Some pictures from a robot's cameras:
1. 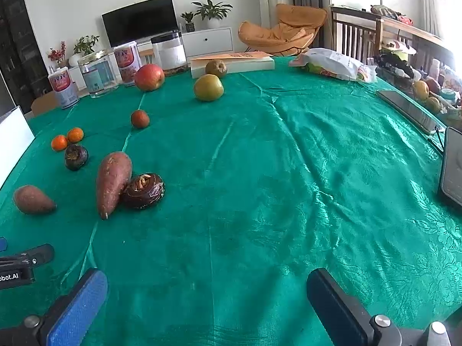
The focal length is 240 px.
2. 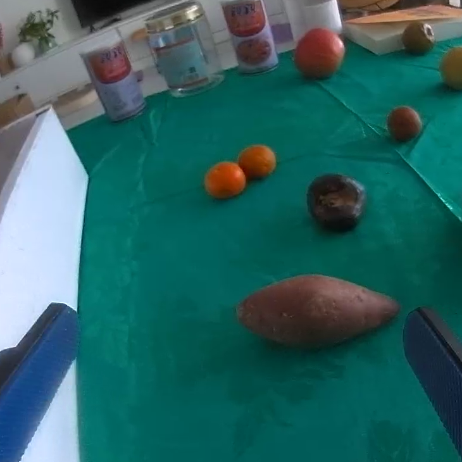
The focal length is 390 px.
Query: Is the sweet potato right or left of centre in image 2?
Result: right
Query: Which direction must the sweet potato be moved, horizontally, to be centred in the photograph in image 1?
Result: right
